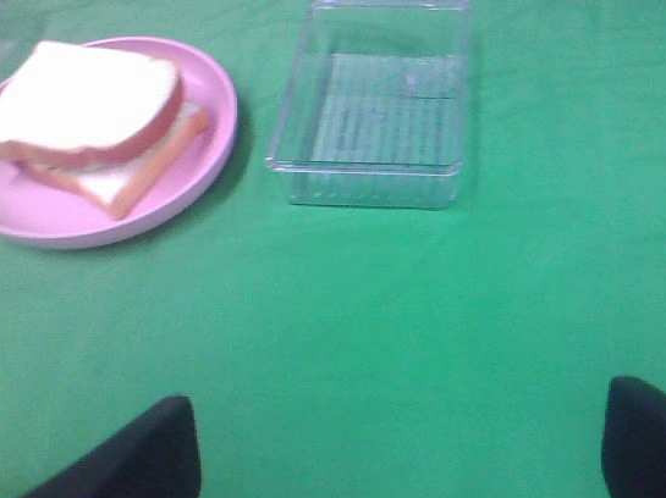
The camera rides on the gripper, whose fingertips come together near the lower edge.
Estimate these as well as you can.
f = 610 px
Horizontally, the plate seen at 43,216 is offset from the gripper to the left.
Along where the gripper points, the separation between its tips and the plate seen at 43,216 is 0.337m.
